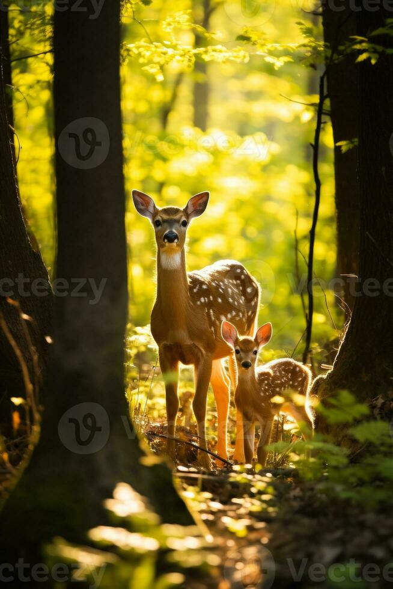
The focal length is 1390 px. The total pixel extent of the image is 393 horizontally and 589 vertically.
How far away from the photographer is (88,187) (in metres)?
9.20

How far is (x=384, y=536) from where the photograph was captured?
314 inches

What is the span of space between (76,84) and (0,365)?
3.96 m

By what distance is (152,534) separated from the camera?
7.30 metres

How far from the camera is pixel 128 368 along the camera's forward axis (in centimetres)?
1662

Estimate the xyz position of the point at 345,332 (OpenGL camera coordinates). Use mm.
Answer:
(1517, -383, -14227)

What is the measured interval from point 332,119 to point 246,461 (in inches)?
224

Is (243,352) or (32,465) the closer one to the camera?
(32,465)

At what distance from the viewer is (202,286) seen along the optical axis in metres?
15.7

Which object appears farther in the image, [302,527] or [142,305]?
[142,305]

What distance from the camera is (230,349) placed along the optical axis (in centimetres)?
1587

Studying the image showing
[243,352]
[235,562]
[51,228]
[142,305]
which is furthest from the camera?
[142,305]

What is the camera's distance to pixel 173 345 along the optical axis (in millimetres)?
14672

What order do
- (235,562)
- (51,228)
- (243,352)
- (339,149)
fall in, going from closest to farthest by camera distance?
(235,562)
(243,352)
(339,149)
(51,228)

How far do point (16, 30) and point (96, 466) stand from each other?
12.0 m

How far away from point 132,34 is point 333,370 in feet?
67.8

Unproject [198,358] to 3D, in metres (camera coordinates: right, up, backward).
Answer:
(0.02, -0.68, -14.78)

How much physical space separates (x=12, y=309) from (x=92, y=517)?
4.54m

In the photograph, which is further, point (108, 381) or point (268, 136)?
point (268, 136)

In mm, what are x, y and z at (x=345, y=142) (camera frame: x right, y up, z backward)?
(1689, 1723, -15773)

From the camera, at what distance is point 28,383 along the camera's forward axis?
31.3 feet

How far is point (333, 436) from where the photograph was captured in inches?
518

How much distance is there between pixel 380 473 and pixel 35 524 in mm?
2612
